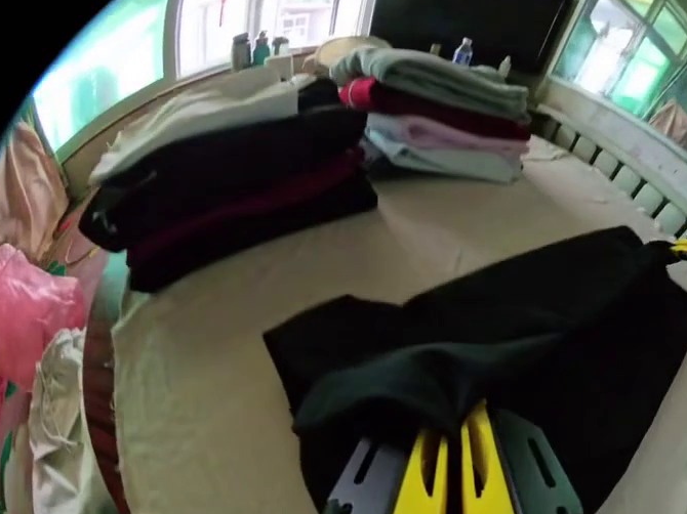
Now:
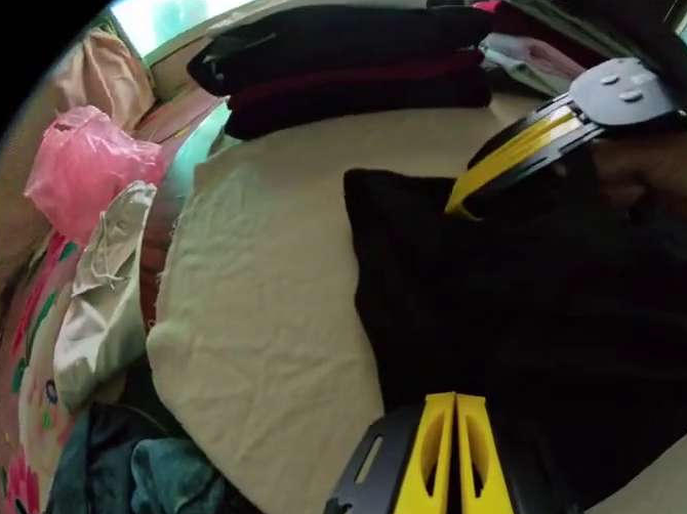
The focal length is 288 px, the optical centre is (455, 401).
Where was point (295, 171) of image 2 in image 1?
[207, 335]
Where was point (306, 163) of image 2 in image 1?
[214, 323]
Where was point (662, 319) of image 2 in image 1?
[565, 411]
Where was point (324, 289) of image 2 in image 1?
[266, 471]
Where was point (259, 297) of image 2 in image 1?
[214, 486]
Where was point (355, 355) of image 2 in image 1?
out of view
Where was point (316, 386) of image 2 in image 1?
out of view
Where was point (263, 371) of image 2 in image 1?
out of view
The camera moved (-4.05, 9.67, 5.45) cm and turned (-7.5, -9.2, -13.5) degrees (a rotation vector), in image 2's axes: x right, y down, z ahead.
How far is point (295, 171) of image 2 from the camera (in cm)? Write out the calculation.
Same point in image 1: (207, 335)
Lens distortion: too large to triangulate
Estimated depth ≈ 26.1 cm
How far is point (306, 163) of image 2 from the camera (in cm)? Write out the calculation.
Same point in image 1: (214, 323)
Lens distortion: too large to triangulate
Estimated depth ≈ 26.6 cm
